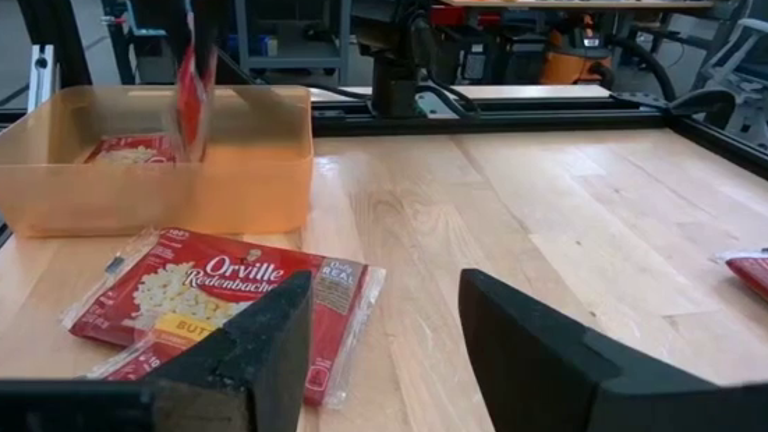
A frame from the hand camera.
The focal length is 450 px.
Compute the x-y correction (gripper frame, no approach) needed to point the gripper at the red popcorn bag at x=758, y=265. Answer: right 287 mm / down 93 mm
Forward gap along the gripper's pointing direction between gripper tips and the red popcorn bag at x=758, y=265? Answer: ~191 mm
